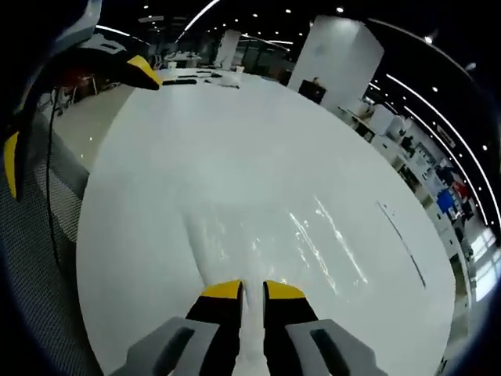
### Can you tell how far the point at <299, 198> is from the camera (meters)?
0.254

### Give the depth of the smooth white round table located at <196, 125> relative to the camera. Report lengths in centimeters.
32.1

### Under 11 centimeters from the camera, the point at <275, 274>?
No.

